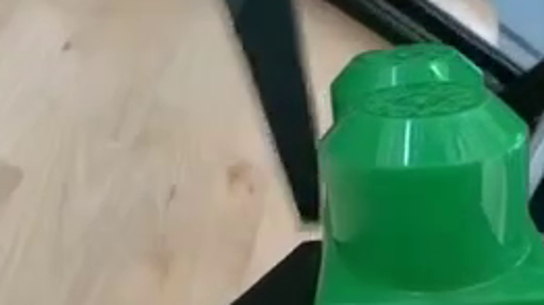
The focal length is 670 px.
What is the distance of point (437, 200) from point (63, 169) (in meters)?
0.343

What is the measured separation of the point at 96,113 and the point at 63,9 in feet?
0.252

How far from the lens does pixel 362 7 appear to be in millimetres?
606

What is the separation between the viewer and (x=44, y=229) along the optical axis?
37.0cm

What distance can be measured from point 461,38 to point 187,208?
37.7cm

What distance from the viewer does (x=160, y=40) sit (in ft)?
1.567

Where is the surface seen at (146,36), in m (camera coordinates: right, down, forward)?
(-0.083, -0.079, 0.473)

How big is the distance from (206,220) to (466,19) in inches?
16.63

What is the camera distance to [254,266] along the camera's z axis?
0.425 metres

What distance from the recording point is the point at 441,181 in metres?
0.075

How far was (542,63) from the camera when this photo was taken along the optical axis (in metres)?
0.629

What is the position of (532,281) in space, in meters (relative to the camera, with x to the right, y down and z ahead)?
(0.032, 0.016, 0.078)

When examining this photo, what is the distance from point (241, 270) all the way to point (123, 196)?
0.083m

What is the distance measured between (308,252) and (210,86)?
389mm

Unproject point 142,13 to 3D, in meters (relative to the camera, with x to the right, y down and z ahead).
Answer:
(-0.087, -0.096, 0.481)

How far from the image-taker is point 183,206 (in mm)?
421

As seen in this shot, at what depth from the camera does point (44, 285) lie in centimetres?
35.5

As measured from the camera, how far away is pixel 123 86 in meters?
0.443
